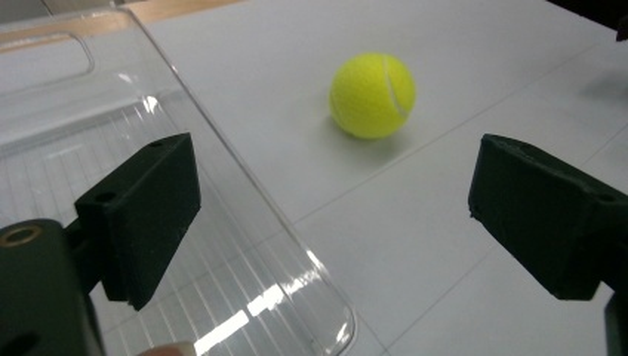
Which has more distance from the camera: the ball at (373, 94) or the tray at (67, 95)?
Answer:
The tray.
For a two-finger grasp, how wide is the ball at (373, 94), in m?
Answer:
~0.06 meters.
